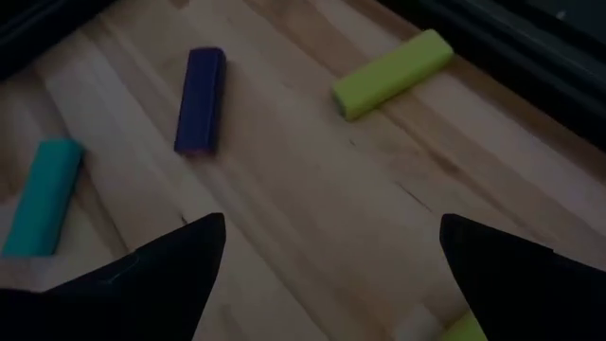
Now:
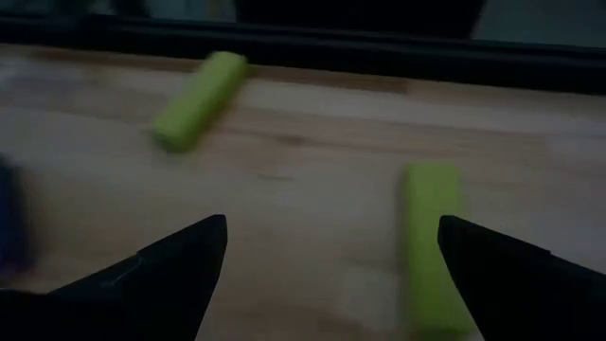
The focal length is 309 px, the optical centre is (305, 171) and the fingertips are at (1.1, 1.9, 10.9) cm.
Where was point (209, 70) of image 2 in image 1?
[412, 50]
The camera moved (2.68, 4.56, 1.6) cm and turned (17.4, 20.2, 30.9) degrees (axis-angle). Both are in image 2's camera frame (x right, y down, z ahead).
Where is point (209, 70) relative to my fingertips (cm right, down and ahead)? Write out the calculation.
In image 1: (412, 50)
Lens distortion: small
With the camera's turn undone = (412, 50) rotated by (-17.4, -20.2, -30.9) degrees = (254, 142)
Shift in y = 142 - 70 = 72 px
Pixels from centre = 142 - 171 = -29 px
Depth = (focal length * move down - pixels from centre * move ahead) / shift = (309 * 4.56 - (-29) * 1.6) / 72 = (1409.04 - (-46.4)) / 72 = 1455.44 / 72 = 20.2 cm
Right of the camera = (x - centre x) * depth / focal length = (209 - 305) * 20.2 / 309 = -6.3 cm
Down from the camera = (y - centre y) * depth / focal length = (70 - 171) * 20.2 / 309 = -6.6 cm
From the fingertips = (right, down, depth) - fingertips = (-6.3, -6.6, 20.2) - (1.1, 1.9, 10.9) = (-7.4, -8.5, 9.3) cm
If I closed now, would that point be between the fingertips? no
